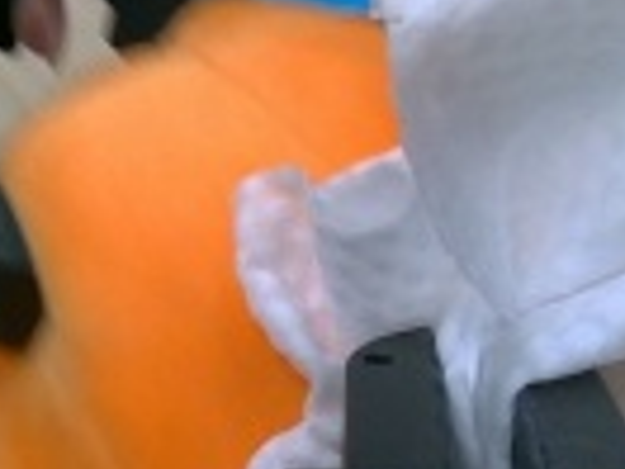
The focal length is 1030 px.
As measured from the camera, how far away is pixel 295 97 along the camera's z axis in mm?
131

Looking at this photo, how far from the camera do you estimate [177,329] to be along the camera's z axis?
4.27 inches

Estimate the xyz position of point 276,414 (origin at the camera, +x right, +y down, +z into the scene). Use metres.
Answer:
(-0.004, 0.018, 0.104)

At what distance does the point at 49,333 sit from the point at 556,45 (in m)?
0.06

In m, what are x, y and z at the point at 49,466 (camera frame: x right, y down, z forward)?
(-0.028, 0.025, 0.111)

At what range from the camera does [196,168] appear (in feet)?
0.39

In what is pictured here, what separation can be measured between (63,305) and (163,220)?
0.047 feet

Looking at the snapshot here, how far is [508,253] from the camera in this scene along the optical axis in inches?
3.63

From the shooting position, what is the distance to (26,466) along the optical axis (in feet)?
0.38

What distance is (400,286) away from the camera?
0.10 metres

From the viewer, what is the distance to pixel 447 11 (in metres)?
0.09

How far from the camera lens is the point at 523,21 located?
8.6 cm

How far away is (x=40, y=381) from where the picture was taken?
0.12 metres

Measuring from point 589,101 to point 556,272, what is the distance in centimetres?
1.5

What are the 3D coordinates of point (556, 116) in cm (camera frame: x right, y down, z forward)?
(2.1, -1.0, 8.9)
